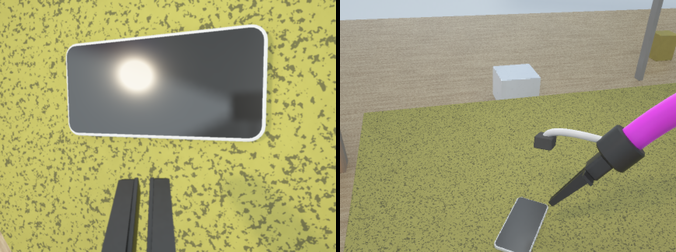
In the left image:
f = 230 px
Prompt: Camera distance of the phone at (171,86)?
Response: 15.7 cm

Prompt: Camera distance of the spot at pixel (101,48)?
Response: 17.1 cm

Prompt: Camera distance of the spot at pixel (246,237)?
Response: 15.7 cm

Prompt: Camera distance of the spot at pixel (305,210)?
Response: 14.4 cm

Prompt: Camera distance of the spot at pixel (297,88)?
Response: 14.1 cm

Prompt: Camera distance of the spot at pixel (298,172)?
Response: 14.4 cm

